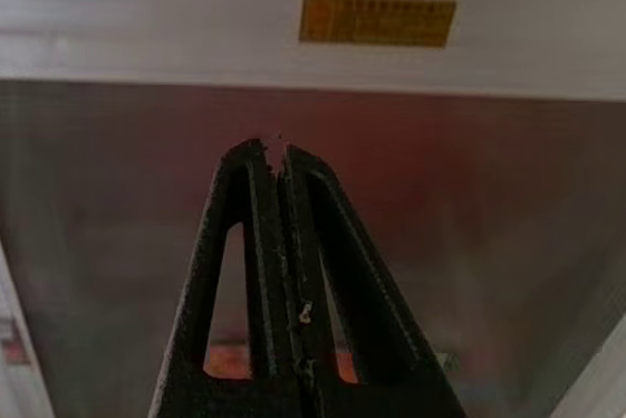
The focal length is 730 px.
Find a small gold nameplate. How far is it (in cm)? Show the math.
Location: (377, 20)
Edges: (301, 18), (452, 24)
Span in pixels = √((452 - 301)² + (24 - 18)²) = 151 px
Physical span ≈ 9.3 cm
Depth = focal length · physical span / span in pixels = 730 · 9.3 / 151 = 45.0 cm
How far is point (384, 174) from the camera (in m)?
0.546
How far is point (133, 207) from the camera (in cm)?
58.5
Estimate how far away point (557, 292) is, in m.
0.640
